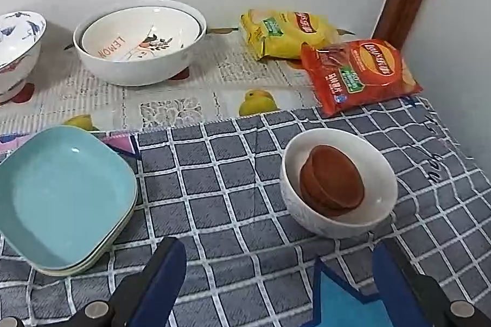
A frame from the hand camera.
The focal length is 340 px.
- For a person standing where the camera is and facing the same way, which hand, right or left, is nearer to the white bowl near (x=376, y=173)?
(A) right
(B) left
- (A)
- Which side of centre would the shallow dish near (x=57, y=200) appear on in a copy of this photo wrongly mirrored left-to-right once, right or left?
(A) left
(B) right
- (B)
